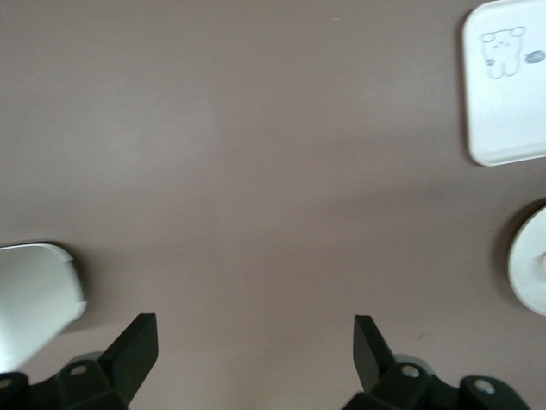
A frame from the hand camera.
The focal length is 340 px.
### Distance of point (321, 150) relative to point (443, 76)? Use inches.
Around 7.9 inches

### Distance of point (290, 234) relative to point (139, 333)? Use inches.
Around 15.4 inches

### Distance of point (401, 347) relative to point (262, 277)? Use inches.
Around 10.5 inches

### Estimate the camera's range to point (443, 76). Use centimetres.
Around 46.9 centimetres

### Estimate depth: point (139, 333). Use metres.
Around 0.132 metres

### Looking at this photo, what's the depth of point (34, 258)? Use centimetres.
Around 46.7 centimetres

